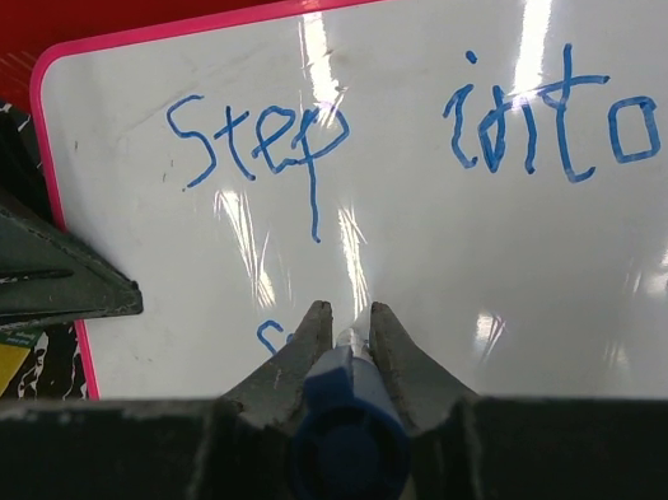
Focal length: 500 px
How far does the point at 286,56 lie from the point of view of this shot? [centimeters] ~19.6 cm.
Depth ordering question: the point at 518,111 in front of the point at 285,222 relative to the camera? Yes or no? Yes.
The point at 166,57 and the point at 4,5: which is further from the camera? The point at 4,5.
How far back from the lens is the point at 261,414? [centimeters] ~7.3 cm.
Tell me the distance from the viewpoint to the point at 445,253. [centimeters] ~18.9 cm.
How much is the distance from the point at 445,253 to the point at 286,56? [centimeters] ~9.9 cm.
